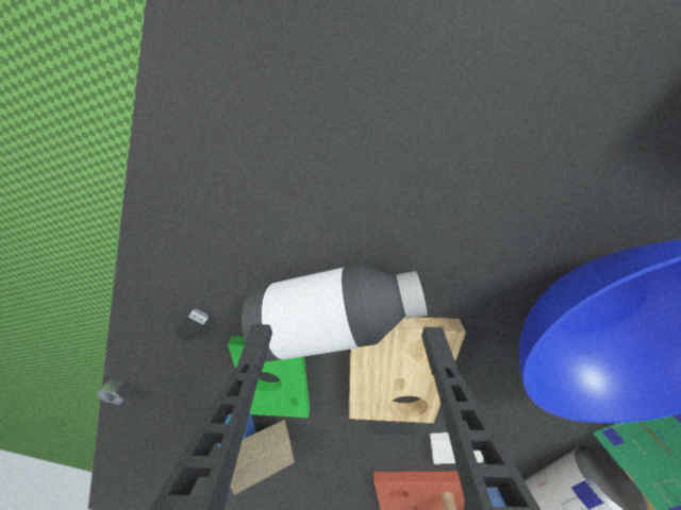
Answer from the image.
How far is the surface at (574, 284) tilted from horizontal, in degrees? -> 63 deg
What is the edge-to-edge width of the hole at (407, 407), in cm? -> 4.1cm
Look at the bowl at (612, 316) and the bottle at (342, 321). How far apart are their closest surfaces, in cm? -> 6.5cm
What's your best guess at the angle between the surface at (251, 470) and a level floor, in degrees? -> 29 deg
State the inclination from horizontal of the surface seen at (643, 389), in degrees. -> 63 deg
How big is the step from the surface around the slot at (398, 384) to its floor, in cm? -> 0.5cm
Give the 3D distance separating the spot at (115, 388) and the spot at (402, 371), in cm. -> 31.4cm
